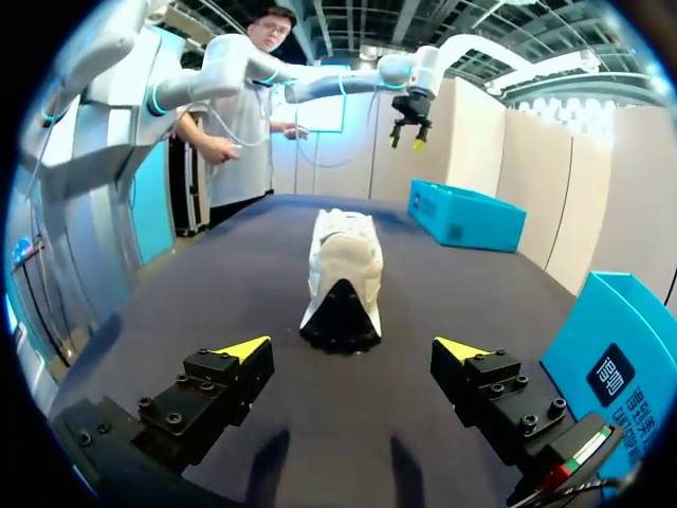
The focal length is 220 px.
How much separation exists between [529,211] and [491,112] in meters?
1.041

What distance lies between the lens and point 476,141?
5.277 ft

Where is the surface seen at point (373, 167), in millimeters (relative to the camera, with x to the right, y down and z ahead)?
(188, -833, 1883)

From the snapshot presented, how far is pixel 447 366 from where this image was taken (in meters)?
0.086

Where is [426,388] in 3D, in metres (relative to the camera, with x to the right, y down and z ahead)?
(0.074, 0.129, 0.188)

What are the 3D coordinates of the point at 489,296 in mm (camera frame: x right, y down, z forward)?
(249, 67, 349)

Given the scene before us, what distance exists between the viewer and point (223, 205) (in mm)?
839

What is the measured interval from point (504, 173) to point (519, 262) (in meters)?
1.959

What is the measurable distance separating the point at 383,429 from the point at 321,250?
173mm

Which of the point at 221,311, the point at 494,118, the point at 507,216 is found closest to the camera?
the point at 221,311

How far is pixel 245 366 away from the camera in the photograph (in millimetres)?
80

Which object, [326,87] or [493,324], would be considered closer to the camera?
[493,324]

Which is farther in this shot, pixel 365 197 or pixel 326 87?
pixel 365 197

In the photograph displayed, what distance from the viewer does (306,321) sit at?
24.7 centimetres

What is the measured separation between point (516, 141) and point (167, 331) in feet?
8.711

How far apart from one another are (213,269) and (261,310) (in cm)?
16.7

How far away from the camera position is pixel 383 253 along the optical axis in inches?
19.02

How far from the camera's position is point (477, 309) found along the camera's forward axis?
0.313 meters

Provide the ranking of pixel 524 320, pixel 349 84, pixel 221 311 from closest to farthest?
pixel 221 311 → pixel 524 320 → pixel 349 84

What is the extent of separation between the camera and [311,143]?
5.760 feet

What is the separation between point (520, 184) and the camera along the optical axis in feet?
5.454

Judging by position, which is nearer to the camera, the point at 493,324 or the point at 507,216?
the point at 493,324

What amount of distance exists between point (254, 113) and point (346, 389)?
3.159ft
